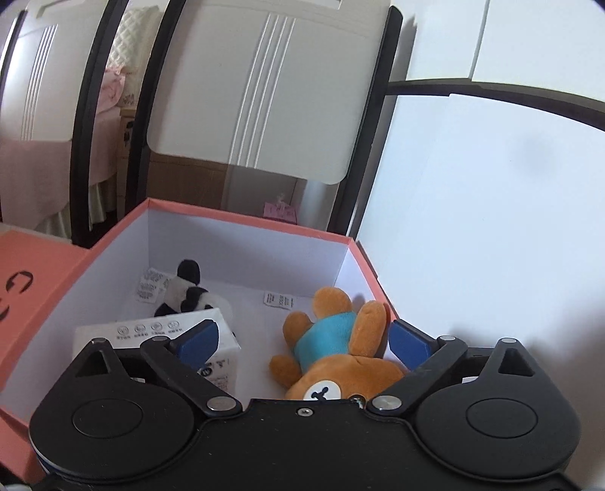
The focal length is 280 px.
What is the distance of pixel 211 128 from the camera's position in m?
0.342

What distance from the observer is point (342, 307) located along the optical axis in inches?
11.66

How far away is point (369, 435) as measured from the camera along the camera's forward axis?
48mm

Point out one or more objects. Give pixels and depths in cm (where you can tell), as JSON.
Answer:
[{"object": "white wall panel", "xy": [492, 208], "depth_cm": 17.1}, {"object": "panda plush", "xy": [187, 291], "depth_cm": 30.0}, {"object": "blue shirt", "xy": [337, 340], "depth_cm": 25.4}, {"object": "white tissue pack", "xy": [159, 332]}, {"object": "open pink box", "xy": [242, 227], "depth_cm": 37.6}]

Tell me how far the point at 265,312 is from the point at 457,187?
28.8cm

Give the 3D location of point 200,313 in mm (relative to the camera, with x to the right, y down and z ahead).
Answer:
(-87, 49, 215)

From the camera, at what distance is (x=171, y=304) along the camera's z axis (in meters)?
0.306

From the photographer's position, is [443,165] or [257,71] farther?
[257,71]

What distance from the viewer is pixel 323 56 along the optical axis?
0.320 metres

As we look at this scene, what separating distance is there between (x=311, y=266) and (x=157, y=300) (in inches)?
8.91

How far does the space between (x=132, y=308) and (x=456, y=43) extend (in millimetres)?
513

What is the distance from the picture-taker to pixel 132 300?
320 millimetres

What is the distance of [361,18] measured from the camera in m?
0.300

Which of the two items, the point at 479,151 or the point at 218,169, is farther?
the point at 218,169

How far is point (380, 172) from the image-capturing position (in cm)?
37.7

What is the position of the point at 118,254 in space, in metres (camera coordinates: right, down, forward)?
(-0.224, 0.002, 0.281)

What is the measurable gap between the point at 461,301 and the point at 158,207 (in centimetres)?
37.0

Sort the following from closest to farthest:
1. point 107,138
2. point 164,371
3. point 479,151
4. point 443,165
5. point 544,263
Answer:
point 164,371, point 544,263, point 479,151, point 443,165, point 107,138
